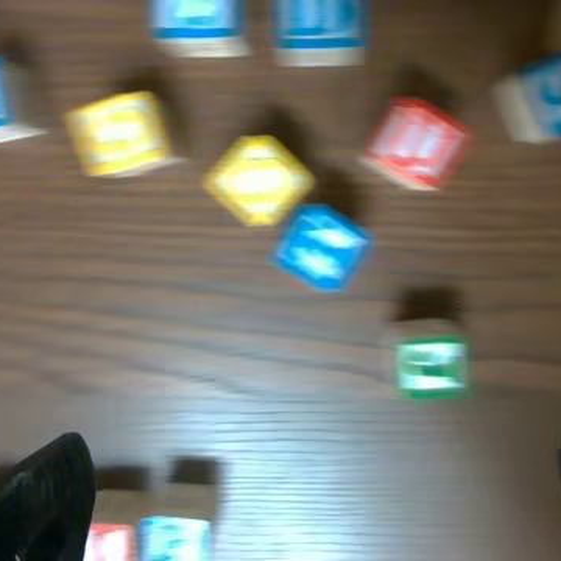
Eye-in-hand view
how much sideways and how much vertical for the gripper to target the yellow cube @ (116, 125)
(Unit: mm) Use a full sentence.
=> Getting the TCP in line with the yellow cube @ (116, 125) takes 85 millimetres left and 41 millimetres up.
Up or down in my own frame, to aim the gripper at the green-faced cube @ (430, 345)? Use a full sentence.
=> In the gripper's frame, pointing straight at the green-faced cube @ (430, 345) requires the gripper to move down.
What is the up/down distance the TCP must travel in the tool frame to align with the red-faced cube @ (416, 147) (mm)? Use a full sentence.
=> Measured in the wrist cam image, the red-faced cube @ (416, 147)'s vertical distance from the end effector's aim line is 32 millimetres up.
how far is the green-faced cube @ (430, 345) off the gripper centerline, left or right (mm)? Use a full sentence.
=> The TCP must translate sideways to align with the green-faced cube @ (430, 345), by 55 millimetres right.
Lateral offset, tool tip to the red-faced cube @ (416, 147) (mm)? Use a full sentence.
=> The left/right gap between the gripper fingers and the red-faced cube @ (416, 147) measures 45 millimetres right.
